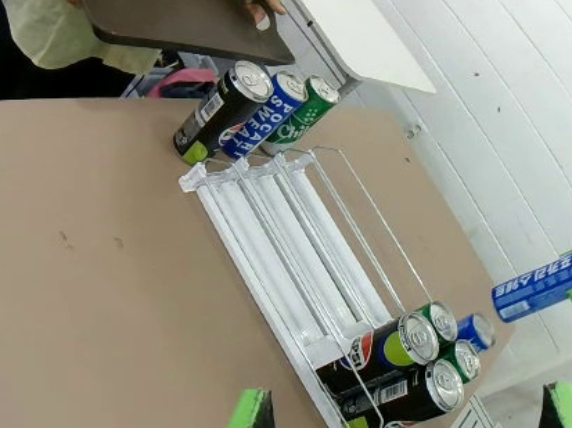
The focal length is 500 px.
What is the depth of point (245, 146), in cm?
61.9
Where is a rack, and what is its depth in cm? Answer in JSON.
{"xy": [316, 297], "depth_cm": 63.1}
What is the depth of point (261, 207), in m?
0.641
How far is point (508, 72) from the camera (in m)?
1.826
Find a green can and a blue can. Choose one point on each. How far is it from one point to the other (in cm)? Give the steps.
Green can: pixel (323, 96), depth ≈ 64.7 cm
Blue can: pixel (288, 90), depth ≈ 58.9 cm
Offset across the image ≈ 4.2 cm
Depth offset = 64.7 - 58.9 = 5.8 cm
Total distance = sqrt(offset across the image^2 + depth offset^2) = sqrt(4.2^2 + 5.8^2) = 7.2 cm
